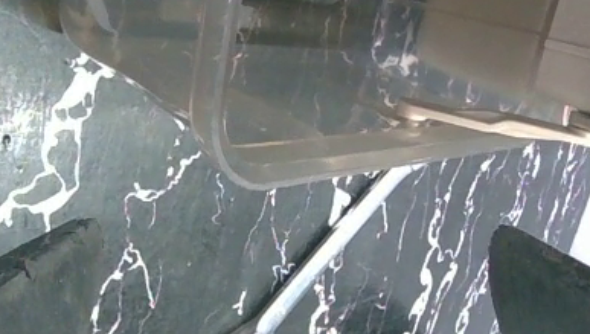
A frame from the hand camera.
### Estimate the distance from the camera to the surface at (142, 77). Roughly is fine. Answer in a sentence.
I'd say 0.19 m.

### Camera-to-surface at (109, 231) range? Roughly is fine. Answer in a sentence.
The depth is 0.28 m.

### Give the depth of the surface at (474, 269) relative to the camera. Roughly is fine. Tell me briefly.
0.61 m, roughly.

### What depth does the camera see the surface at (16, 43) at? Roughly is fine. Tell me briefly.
Close to 0.22 m.

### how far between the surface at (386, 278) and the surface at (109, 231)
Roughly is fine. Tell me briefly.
approx 0.26 m

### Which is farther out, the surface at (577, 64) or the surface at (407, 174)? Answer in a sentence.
I think the surface at (407, 174).

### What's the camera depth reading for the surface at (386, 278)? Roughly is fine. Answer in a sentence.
I'd estimate 0.49 m.

